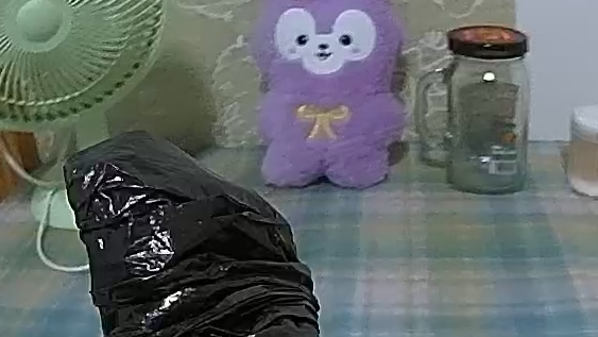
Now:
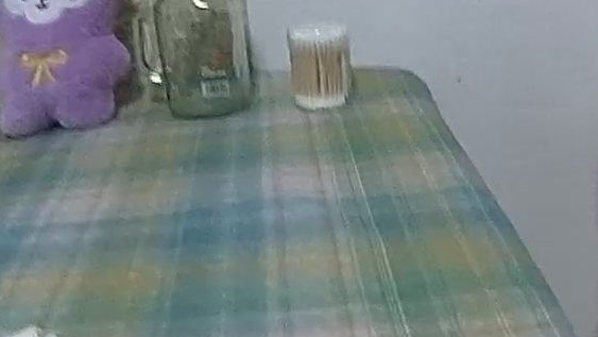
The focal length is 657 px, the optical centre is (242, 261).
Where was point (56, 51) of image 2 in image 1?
[338, 107]
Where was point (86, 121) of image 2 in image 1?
[361, 182]
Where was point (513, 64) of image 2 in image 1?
out of view
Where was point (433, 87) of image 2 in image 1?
out of view
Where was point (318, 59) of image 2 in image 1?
out of view
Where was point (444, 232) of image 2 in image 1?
out of view
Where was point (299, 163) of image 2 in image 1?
out of view
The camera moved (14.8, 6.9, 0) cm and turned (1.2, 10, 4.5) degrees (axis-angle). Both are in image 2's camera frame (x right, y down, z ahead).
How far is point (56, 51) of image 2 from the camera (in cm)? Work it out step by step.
Match in image 1: (338, 107)
Lens distortion: too large to triangulate
Depth ≈ 57.1 cm
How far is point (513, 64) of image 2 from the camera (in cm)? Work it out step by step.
Match in image 1: out of view, so can't triangulate
Depth ≈ 66.6 cm
